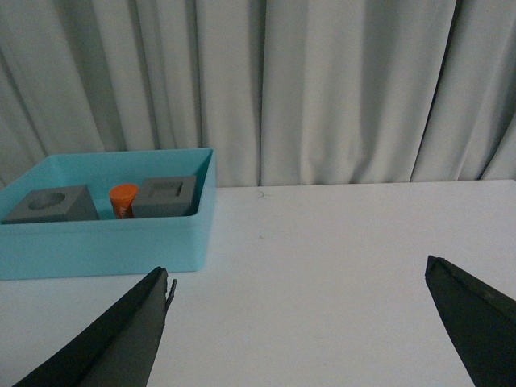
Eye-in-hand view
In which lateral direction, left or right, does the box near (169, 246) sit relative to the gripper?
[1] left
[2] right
1

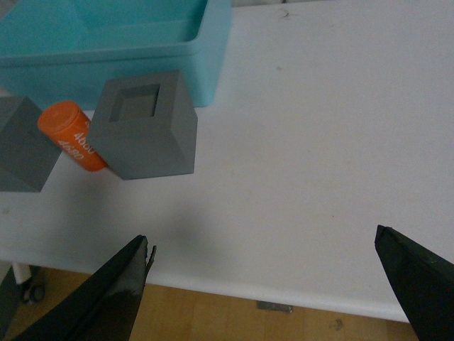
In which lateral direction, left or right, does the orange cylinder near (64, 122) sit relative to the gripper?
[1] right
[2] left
2

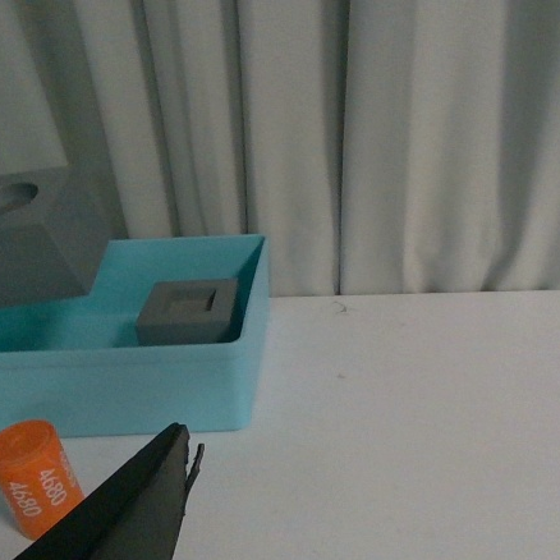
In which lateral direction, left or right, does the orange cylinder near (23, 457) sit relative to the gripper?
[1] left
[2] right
1

